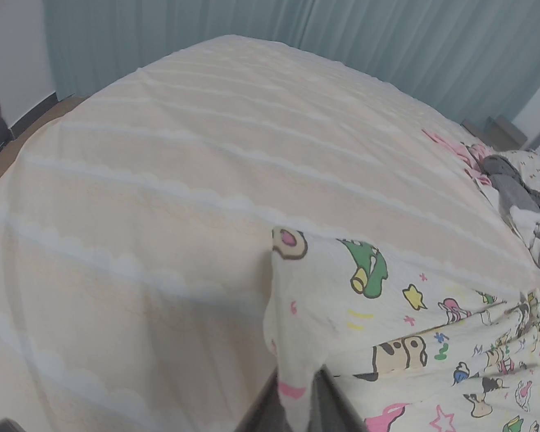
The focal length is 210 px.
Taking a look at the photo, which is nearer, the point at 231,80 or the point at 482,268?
the point at 482,268

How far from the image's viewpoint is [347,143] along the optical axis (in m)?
0.291

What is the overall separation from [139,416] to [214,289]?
0.283ft

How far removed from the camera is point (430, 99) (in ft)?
3.639

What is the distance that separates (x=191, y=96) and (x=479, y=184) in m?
0.621

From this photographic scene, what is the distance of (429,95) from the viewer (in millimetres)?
1090

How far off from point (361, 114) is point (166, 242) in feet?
1.376

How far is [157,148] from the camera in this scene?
0.210 meters

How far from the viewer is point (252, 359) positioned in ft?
0.340

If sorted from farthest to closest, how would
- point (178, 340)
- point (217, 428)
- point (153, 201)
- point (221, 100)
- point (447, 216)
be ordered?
point (221, 100)
point (447, 216)
point (153, 201)
point (178, 340)
point (217, 428)

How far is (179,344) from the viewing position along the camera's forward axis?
0.103m

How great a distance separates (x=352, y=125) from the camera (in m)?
0.343

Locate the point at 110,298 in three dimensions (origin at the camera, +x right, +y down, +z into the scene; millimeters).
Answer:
(-102, 47, 111)

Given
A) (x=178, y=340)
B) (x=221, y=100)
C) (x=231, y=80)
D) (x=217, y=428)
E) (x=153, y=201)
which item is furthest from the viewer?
(x=231, y=80)

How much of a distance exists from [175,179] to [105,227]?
0.071 meters

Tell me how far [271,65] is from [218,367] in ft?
2.040

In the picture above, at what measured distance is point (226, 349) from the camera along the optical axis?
0.106 meters

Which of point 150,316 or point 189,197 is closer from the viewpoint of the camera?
point 150,316

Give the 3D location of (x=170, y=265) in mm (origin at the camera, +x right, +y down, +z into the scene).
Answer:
(-67, 31, 134)

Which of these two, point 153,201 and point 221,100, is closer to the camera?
point 153,201

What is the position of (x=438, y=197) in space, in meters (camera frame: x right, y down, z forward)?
(0.253, -0.037, 0.265)

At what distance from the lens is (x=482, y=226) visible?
25.7 cm

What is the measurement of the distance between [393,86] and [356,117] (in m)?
0.798
